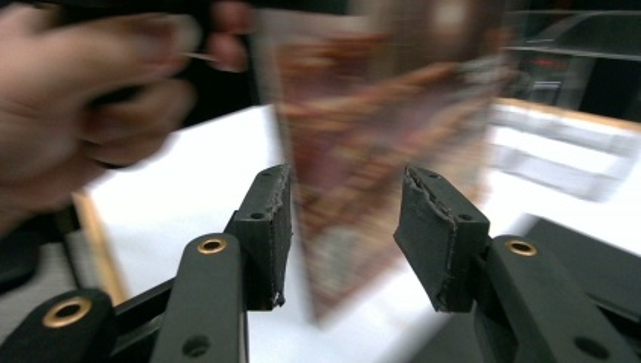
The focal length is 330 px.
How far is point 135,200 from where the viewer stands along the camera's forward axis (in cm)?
34.9

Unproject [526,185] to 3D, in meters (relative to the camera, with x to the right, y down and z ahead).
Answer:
(0.194, 0.004, 0.306)

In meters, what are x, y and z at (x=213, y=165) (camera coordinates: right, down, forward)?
(-0.128, -0.019, 0.396)

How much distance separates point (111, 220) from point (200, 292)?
0.326m

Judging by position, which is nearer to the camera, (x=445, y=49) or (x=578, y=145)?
(x=445, y=49)

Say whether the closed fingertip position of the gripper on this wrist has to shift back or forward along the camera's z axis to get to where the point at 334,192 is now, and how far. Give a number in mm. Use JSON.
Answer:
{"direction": "forward", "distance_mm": 61}

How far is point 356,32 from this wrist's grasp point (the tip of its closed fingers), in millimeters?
80

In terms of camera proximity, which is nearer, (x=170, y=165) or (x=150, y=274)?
(x=150, y=274)

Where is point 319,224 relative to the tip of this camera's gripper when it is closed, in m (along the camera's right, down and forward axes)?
(-0.009, 0.016, 0.062)

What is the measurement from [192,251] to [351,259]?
14.6cm

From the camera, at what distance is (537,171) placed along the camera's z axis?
0.319 m

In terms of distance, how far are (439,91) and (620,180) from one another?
0.763 feet

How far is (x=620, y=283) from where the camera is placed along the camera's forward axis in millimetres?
174

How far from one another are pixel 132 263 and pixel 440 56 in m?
0.276

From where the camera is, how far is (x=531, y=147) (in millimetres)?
359

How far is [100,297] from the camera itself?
5.8 cm

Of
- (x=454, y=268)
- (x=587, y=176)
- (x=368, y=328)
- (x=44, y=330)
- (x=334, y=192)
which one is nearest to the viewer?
(x=44, y=330)

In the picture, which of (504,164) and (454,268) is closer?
(454,268)

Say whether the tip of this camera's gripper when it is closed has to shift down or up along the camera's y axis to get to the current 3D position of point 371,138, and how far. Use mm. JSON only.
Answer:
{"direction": "up", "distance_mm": 30}

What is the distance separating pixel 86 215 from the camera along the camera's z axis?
0.334 m

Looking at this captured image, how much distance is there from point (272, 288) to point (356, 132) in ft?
0.356

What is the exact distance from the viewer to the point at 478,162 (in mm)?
262

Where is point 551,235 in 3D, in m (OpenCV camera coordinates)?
(0.146, 0.034, 0.206)

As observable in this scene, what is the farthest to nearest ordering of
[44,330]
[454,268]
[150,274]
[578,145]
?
[578,145]
[150,274]
[454,268]
[44,330]

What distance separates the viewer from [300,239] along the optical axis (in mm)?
171

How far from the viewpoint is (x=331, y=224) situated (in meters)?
0.180
